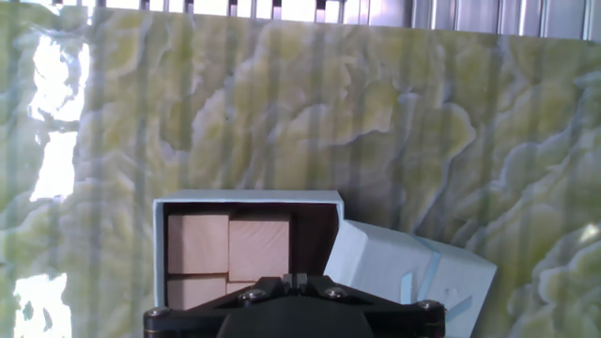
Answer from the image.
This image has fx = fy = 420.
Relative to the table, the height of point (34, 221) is 0 mm.
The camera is 387 mm above the table.
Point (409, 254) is 81 mm above the table.
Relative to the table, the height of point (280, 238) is 70 mm.
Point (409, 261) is 80 mm above the table.
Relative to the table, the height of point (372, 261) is 93 mm.
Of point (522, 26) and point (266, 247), point (522, 26) is lower.
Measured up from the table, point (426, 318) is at 268 mm.
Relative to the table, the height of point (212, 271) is 70 mm.
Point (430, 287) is 68 mm above the table.
